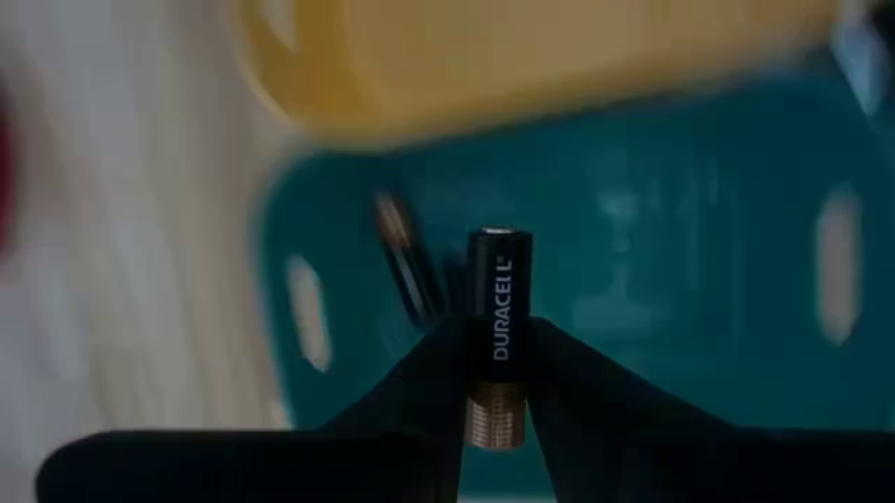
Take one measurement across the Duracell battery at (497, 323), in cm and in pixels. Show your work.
True size ≈ 4.7 cm
Edges: (494, 449), (500, 228)
Size in pixels = √((500 − 494)² + (449 − 228)²) = 221 px
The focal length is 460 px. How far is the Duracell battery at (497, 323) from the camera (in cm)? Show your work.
Depth = focal length × true size / size in pixels = 460 × 4.7 / 221 = 9.8 cm
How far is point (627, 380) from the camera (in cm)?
7.2
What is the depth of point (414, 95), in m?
0.158
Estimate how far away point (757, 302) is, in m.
0.152
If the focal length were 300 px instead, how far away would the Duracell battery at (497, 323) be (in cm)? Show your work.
Depth = focal length × true size / size in pixels = 300 × 4.7 / 221 = 6.4 cm
